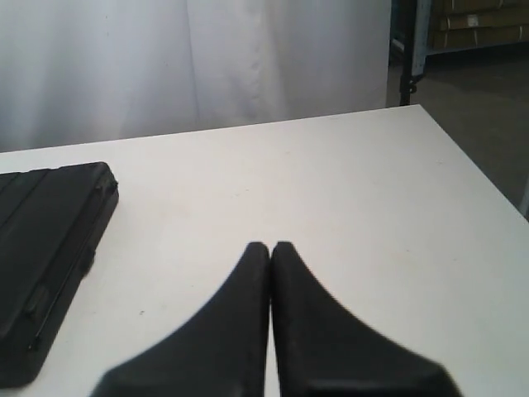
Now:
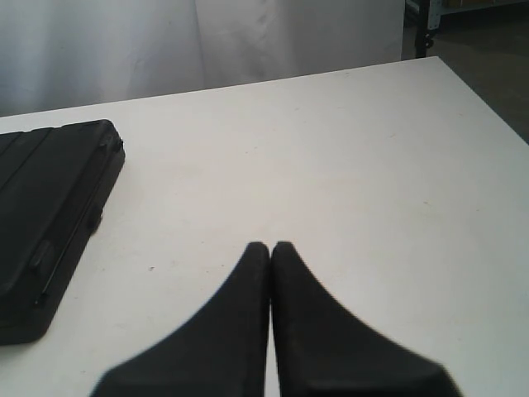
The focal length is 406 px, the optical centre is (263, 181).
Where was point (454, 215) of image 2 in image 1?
[435, 262]
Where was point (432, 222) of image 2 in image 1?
[415, 269]
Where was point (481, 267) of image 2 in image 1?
[461, 315]
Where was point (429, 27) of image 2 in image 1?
[413, 71]
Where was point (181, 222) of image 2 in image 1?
[173, 265]
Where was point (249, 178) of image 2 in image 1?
[240, 221]
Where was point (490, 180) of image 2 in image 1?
[469, 228]
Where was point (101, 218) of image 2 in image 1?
[93, 261]
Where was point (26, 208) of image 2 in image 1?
[22, 251]
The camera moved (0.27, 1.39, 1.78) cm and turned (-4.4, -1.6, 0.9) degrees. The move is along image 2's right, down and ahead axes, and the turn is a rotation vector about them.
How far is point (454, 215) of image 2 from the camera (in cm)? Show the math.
Same point in image 1: (435, 262)
Lens distortion: small
Corrected for the turn = (435, 262) rotated by (4.4, 1.6, -0.9) degrees = (447, 228)
Disparity in y = 228 - 215 = 13 px
Pixels from centre = 228 - 181 = 47 px
Depth = (focal length · move down - pixels from centre · move ahead) / disparity = (406 · 1.39 - 47 · 1.78) / 13 = (564.34 - 83.66) / 13 = 480.68 / 13 = 37.0 cm
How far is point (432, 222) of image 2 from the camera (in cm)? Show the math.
Same point in image 1: (415, 269)
Lens distortion: small
Corrected for the turn = (415, 269) rotated by (4.4, 1.6, -0.9) degrees = (427, 235)
Disparity in y = 235 - 222 = 13 px
Pixels from centre = 235 - 181 = 54 px
Depth = (focal length · move down - pixels from centre · move ahead) / disparity = (406 · 1.39 - 54 · 1.78) / 13 = (564.34 - 96.12) / 13 = 468.22 / 13 = 36.0 cm
